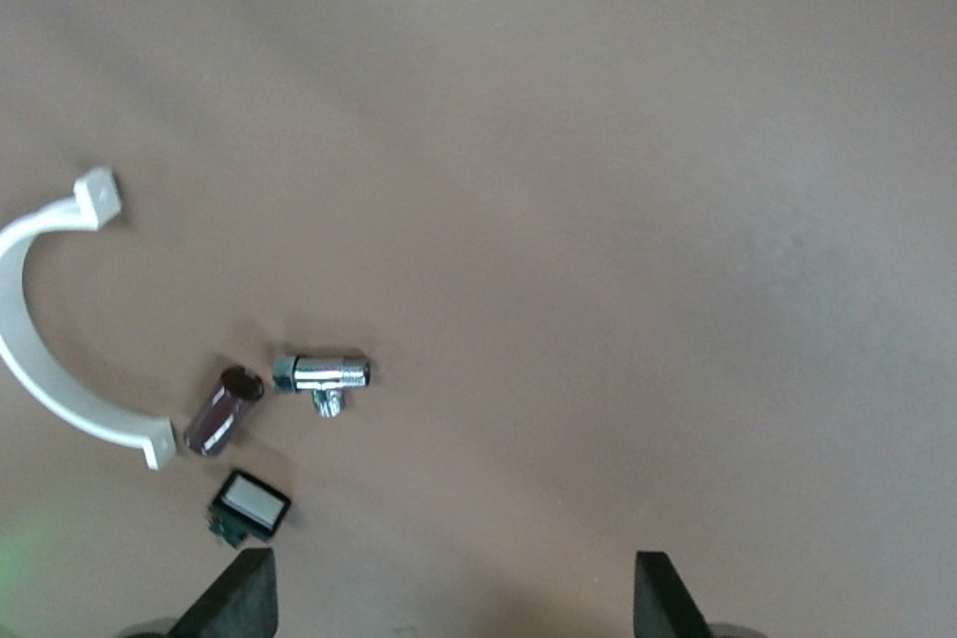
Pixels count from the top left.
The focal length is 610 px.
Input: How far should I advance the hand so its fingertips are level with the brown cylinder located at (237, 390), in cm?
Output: around 22.4 cm
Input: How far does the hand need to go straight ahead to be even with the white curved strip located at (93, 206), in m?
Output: around 0.181 m
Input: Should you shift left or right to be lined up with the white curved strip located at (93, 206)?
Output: left
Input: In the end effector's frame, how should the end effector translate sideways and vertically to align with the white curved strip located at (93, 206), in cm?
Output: left by 20.9 cm, then up by 12.8 cm
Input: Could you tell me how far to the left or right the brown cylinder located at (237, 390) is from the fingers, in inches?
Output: left by 6.0 in
